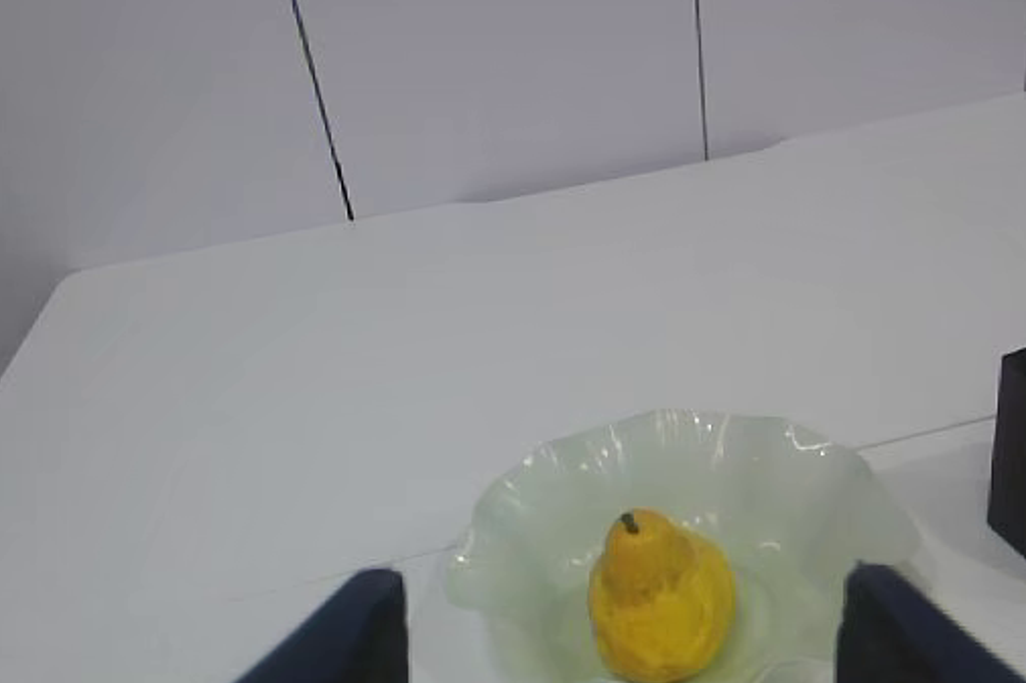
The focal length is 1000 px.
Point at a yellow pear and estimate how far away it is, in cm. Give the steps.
Pixel: (663, 596)
Edges: (594, 571), (726, 637)
Apparent size = sqrt((726 - 594)^2 + (637 - 571)^2) = 148 px
Actual size ≈ 6.6 cm
Distance = focal length * actual size / apparent size = 1000 * 6.6 / 148 = 44.6 cm
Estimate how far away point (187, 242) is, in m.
1.057
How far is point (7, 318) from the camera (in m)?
1.054
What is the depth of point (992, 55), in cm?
116.5
